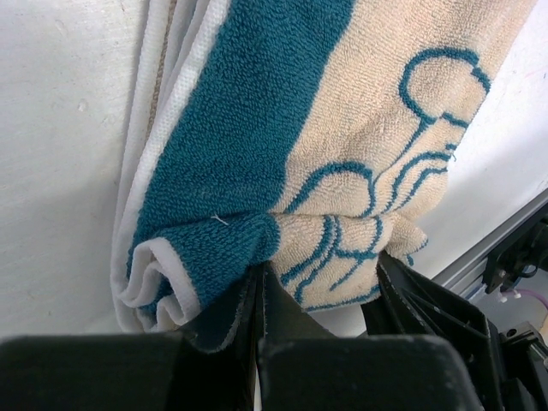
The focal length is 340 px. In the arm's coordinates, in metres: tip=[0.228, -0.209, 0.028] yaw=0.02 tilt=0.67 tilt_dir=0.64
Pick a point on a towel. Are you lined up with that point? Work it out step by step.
Towel: at (297, 126)
Where the gripper would land if lowered straight down: (240, 243)
Error right in the picture ≈ 0.013 m
Error up in the picture ≈ 0.060 m
Picture right, in the arm's axes = (cos(yaw), sin(yaw)) = (cos(0.02), sin(0.02)) = (1.000, 0.020)
Picture up, in the arm's axes = (-sin(yaw), cos(yaw)) = (-0.020, 1.000)
Move = error right * picture right + error up * picture up = 0.013 * (1.000, 0.020) + 0.060 * (-0.020, 1.000) = (0.012, 0.060) m
New position = tip + move = (0.228, -0.209) + (0.012, 0.060) = (0.240, -0.149) m
Length of the move = sqrt(0.012^2 + 0.060^2) = 0.061 m
Lined up (within 0.02 m)? 0.061 >= 0.02, so no
